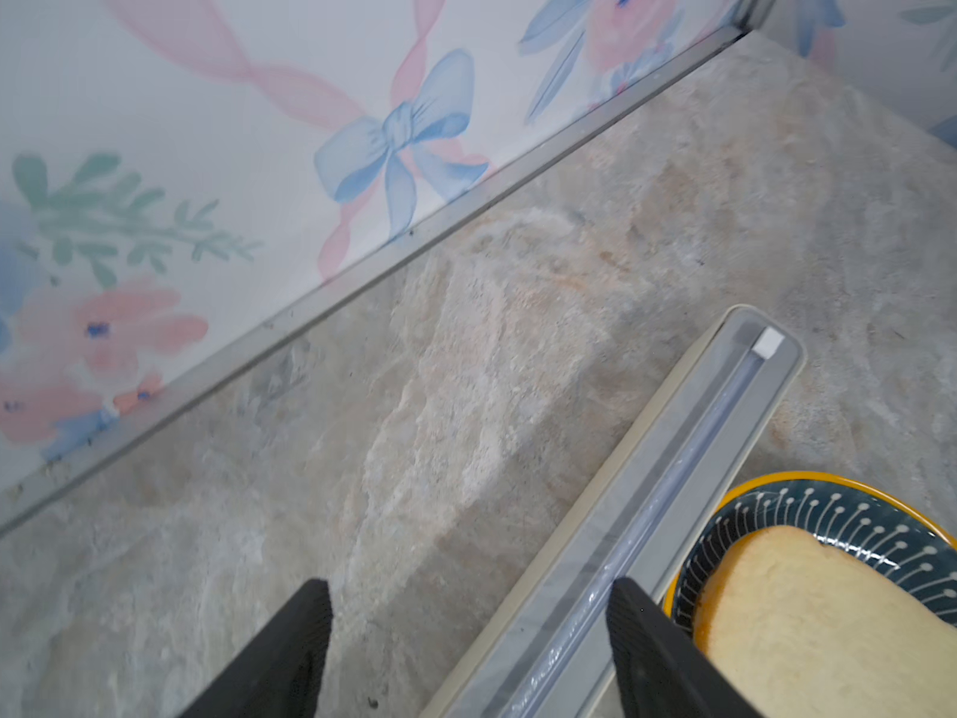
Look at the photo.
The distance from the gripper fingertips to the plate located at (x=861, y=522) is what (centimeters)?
Distance from the claw tips to the plate located at (x=861, y=522) is estimated at 28.4 centimeters.
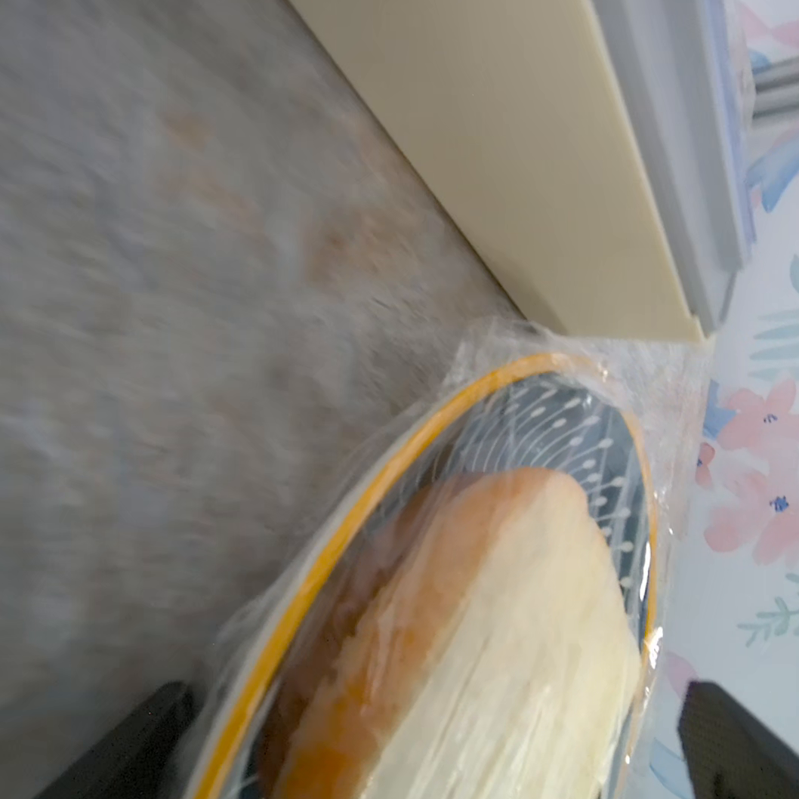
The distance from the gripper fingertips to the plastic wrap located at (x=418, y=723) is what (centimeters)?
Distance from the claw tips to the plastic wrap located at (x=418, y=723) is estimated at 0.8 centimeters.
